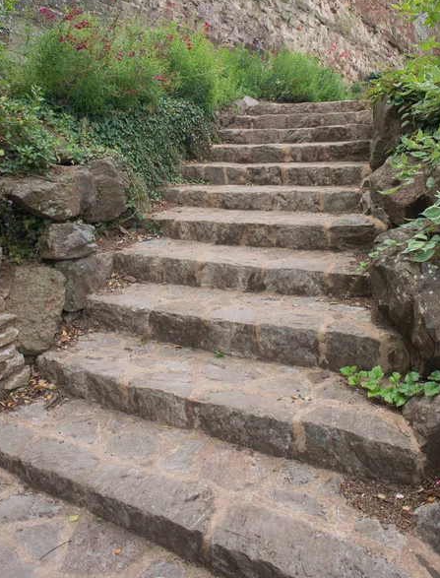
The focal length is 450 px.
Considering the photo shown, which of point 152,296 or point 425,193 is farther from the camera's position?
point 152,296

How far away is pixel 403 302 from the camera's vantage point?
216cm

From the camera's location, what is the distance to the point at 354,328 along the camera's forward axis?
2.46 meters

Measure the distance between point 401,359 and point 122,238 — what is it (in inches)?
99.6

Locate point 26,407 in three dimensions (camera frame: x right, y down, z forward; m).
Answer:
(-1.16, 0.70, 2.67)

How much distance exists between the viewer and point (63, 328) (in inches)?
124

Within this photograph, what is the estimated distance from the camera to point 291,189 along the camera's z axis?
162 inches

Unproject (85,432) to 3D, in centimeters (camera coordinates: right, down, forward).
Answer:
(-73, 77, 241)

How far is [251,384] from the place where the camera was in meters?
2.42

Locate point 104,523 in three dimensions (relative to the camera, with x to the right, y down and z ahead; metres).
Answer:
(-0.52, 1.06, 2.02)

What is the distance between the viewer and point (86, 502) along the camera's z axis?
6.84 ft

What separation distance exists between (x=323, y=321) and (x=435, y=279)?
2.32ft

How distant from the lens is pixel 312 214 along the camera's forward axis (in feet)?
12.7

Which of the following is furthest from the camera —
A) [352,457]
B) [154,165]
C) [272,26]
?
[272,26]

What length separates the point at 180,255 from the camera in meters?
3.51

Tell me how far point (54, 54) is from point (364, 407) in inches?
143

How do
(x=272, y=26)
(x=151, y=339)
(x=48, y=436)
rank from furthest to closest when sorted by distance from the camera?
(x=272, y=26), (x=151, y=339), (x=48, y=436)

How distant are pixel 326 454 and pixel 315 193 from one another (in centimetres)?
250

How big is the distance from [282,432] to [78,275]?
6.21 feet

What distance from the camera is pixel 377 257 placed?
246 cm

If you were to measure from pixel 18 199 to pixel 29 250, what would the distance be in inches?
14.7

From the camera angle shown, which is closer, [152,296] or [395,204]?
[395,204]
